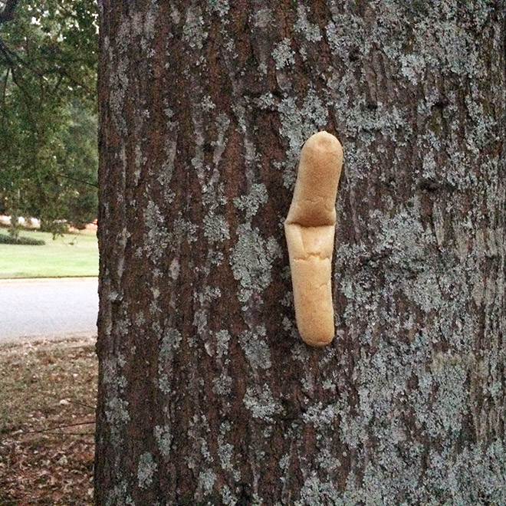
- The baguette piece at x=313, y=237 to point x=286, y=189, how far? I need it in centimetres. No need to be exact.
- 5 centimeters
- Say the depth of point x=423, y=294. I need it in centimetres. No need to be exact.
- 79 centimeters
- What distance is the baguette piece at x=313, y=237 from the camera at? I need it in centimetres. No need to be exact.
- 75 centimeters
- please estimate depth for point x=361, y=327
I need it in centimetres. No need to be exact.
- 78 centimeters
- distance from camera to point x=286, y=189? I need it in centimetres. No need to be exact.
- 77 centimeters
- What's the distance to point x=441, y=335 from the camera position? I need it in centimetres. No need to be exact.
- 80 centimeters
